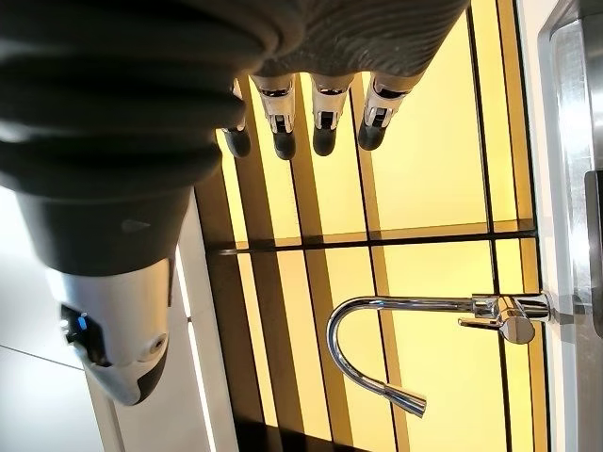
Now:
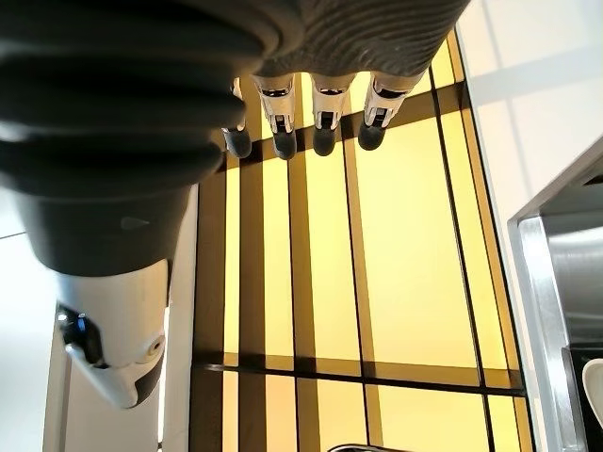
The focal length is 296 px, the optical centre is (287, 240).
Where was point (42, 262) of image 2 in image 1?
on the gripper
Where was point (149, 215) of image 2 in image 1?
on the gripper
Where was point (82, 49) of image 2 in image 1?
on the gripper
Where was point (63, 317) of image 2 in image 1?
on the gripper
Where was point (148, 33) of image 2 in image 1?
on the gripper
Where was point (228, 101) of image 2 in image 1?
on the gripper
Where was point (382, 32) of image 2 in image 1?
on the gripper
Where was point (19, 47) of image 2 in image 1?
on the gripper
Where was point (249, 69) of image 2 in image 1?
on the gripper
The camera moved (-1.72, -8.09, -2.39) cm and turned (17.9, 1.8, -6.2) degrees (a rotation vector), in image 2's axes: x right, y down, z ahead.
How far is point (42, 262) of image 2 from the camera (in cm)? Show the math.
Same point in image 1: it moves with the camera, so can't triangulate
Estimated depth ≈ 6.4 cm
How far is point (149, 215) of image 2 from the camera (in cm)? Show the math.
Same point in image 1: it moves with the camera, so can't triangulate
Estimated depth ≈ 6.5 cm
